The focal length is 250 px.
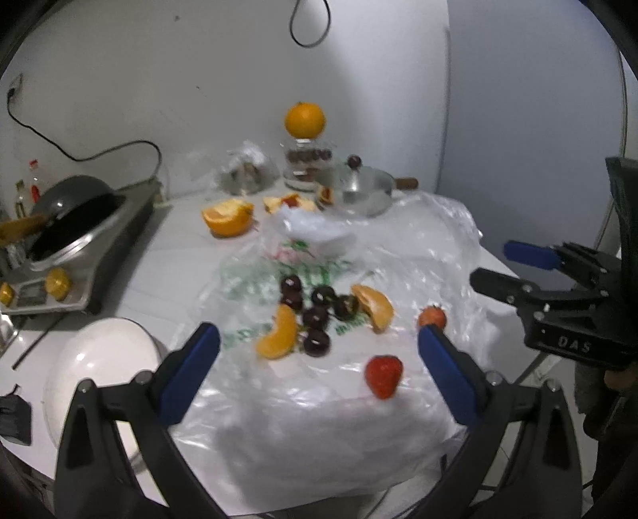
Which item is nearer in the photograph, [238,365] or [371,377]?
[371,377]

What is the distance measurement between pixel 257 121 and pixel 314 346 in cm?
59.3

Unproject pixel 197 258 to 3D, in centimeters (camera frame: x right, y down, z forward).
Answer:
(-19.0, 0.2, 35.8)

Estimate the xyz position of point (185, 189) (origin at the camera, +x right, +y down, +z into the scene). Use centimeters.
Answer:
(-37.4, -19.4, 60.3)

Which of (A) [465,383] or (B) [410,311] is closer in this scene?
(A) [465,383]

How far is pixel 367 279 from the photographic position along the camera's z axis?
0.312 m

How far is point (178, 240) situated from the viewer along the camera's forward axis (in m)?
0.406

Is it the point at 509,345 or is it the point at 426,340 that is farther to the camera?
the point at 509,345

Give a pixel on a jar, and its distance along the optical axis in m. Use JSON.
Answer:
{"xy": [301, 165], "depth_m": 0.551}

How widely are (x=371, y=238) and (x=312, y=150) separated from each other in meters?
0.342

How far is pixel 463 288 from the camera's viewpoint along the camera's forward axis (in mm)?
241

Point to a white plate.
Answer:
(104,359)

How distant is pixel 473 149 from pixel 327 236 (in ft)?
1.599

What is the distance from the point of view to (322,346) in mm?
218

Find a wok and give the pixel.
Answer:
(71, 193)

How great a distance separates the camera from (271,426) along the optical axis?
0.533ft

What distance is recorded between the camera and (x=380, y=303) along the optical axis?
0.807 ft

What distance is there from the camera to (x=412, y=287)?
0.284 m

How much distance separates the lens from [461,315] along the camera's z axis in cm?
22.8

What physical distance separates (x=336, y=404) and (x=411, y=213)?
8.55 inches

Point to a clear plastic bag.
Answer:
(319, 419)

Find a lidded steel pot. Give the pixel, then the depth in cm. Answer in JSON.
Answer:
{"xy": [359, 192], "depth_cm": 42.3}
